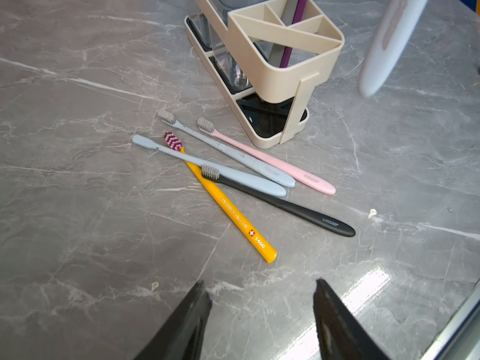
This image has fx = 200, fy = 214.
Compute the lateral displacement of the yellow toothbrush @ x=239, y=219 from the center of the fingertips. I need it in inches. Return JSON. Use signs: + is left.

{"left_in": 1.0}

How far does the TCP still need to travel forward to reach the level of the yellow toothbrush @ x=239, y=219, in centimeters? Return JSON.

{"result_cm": 11.1}

